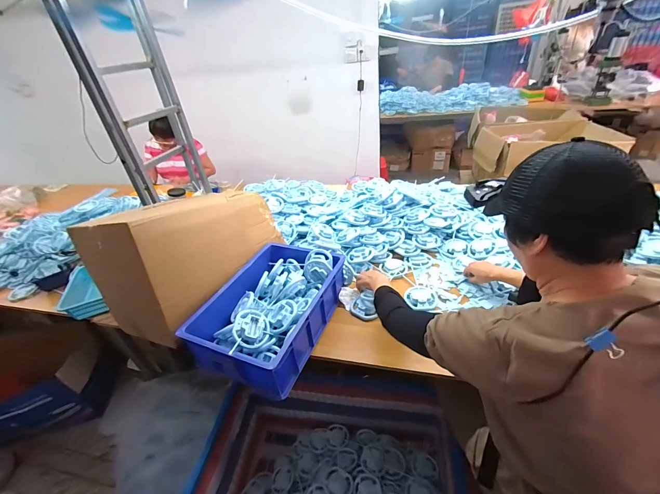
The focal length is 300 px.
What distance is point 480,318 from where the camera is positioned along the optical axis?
513 mm

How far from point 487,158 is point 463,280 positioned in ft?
6.005

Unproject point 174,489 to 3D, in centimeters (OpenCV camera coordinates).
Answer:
(-68.7, 107.2, 133.3)

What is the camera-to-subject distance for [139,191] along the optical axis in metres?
1.354

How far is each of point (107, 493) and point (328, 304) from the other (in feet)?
4.828

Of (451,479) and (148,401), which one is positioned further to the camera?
(148,401)

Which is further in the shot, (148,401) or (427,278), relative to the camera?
(148,401)

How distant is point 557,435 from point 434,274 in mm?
676

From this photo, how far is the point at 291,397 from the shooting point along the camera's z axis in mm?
1344

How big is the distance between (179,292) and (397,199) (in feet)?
3.001

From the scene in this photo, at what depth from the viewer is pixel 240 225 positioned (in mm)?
1049

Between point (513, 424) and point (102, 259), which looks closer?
point (513, 424)

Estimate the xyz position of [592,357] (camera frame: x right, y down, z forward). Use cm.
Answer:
(36.5, 15.4, 41.9)

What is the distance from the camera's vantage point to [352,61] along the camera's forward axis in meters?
2.502

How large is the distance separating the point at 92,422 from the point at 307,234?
1629 millimetres

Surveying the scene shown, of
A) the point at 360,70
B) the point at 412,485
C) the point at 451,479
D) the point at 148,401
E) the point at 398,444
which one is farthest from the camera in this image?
the point at 360,70

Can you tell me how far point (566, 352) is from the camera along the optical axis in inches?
17.10

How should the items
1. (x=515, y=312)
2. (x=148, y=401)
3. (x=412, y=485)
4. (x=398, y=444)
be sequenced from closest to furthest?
1. (x=515, y=312)
2. (x=412, y=485)
3. (x=398, y=444)
4. (x=148, y=401)

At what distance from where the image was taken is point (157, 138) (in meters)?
2.331

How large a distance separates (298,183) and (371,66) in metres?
1.412

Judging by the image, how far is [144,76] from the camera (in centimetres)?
137.5

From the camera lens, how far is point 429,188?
4.952ft

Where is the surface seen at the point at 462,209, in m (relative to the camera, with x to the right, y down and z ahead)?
(0.574, -0.163, 1.310)
